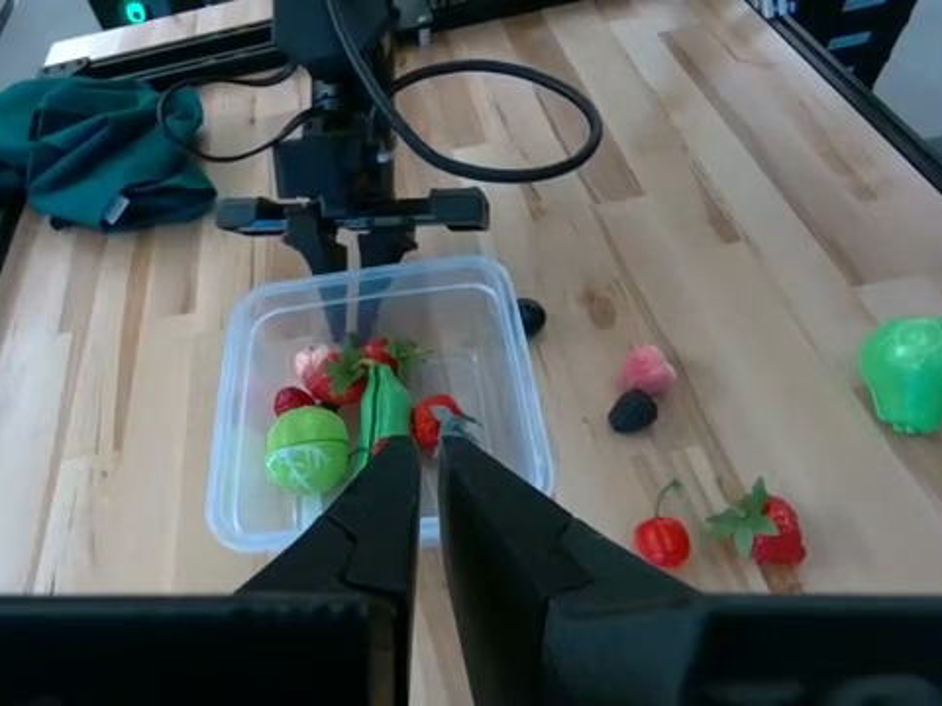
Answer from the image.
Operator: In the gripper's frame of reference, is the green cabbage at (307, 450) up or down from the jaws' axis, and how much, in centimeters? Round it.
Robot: The gripper's vertical error to the green cabbage at (307, 450), expressed in its own frame, is 11 centimeters down.
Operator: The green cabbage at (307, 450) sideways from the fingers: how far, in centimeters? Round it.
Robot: The left/right gap between the gripper fingers and the green cabbage at (307, 450) measures 5 centimeters left.
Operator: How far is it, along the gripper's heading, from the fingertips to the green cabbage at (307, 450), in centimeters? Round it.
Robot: Counting only the direction the gripper points, the green cabbage at (307, 450) is ahead of the jaw tips by 22 centimeters.
